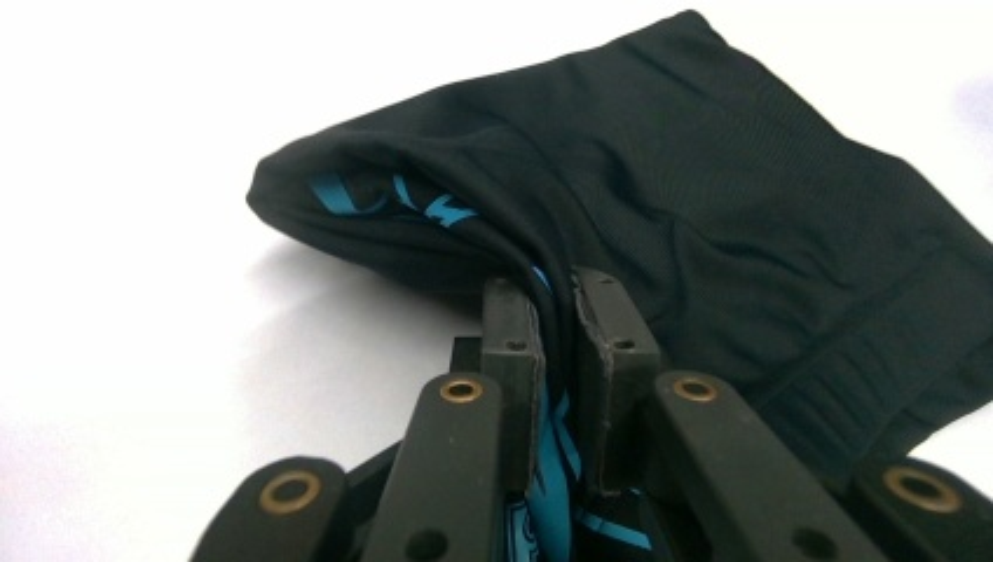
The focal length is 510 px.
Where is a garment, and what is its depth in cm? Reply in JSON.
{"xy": [633, 160], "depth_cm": 16.1}
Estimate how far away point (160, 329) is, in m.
0.13
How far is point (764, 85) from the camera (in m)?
0.18
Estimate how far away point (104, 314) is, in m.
0.12
